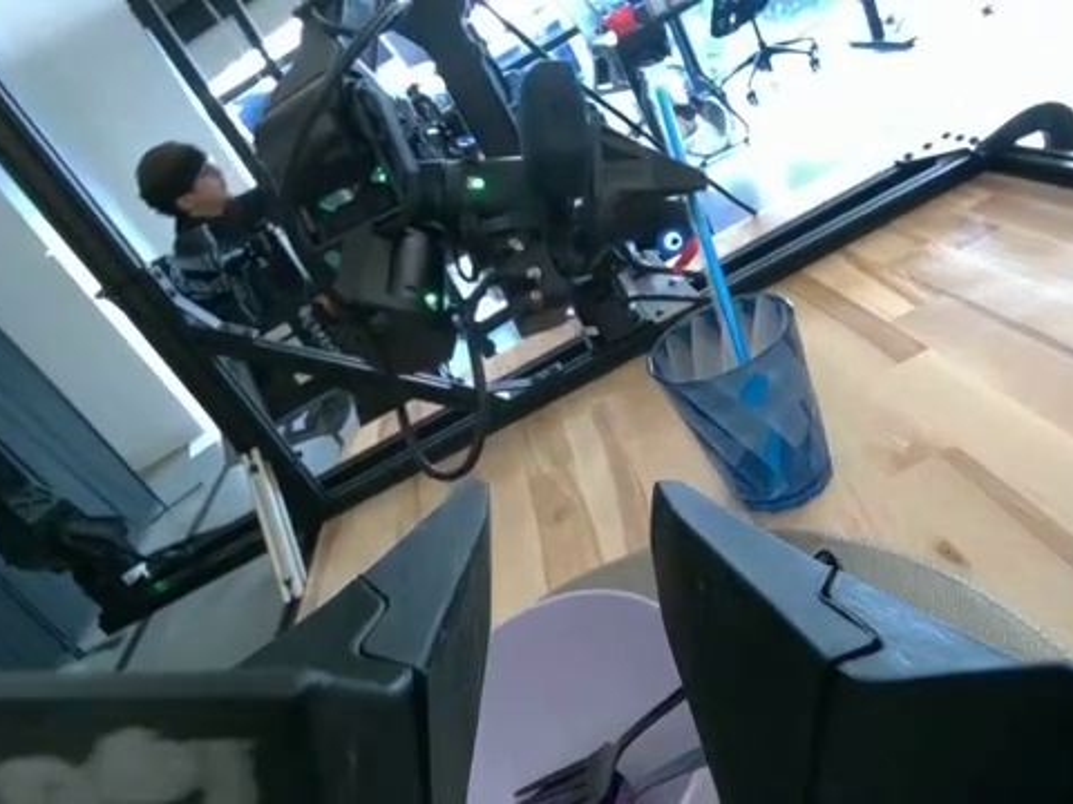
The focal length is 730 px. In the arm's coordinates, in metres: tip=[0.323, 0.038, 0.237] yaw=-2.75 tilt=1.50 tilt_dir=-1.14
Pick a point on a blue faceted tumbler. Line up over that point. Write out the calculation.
Blue faceted tumbler: pixel (747, 405)
Where the gripper would land: below the image
Error right in the image ≈ 0.043 m
Error up in the image ≈ 0.274 m
Image right, in the arm's axes = (cos(yaw), sin(yaw)) = (cos(-2.75), sin(-2.75)) = (-0.924, -0.382)
Image up, in the arm's axes = (-sin(yaw), cos(yaw)) = (0.382, -0.924)
Move = error right × image right + error up × image up = 0.043 × (-0.924, -0.382) + 0.274 × (0.382, -0.924) = (0.065, -0.270) m
New position = tip + move = (0.323, 0.038) + (0.065, -0.270) = (0.388, -0.232) m
Distance to move = √(0.065² + (-0.270)²) = 0.278 m
Lined up before moving (within 0.02 m)? 0.278 ≥ 0.02, so no
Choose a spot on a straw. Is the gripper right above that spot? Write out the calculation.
Straw: pixel (727, 320)
Where the gripper would land: below the image
Error right in the image ≈ 0.057 m
Error up in the image ≈ 0.312 m
Image right, in the arm's axes = (cos(yaw), sin(yaw)) = (cos(-2.75), sin(-2.75)) = (-0.924, -0.382)
Image up, in the arm's axes = (-sin(yaw), cos(yaw)) = (0.382, -0.924)
Move = error right × image right + error up × image up = 0.057 × (-0.924, -0.382) + 0.312 × (0.382, -0.924) = (0.067, -0.310) m
New position = tip + move = (0.323, 0.038) + (0.067, -0.310) = (0.390, -0.272) m
Distance to move = √(0.067² + (-0.310)²) = 0.317 m
Lined up (within 0.02 m)? 0.317 ≥ 0.02, so no
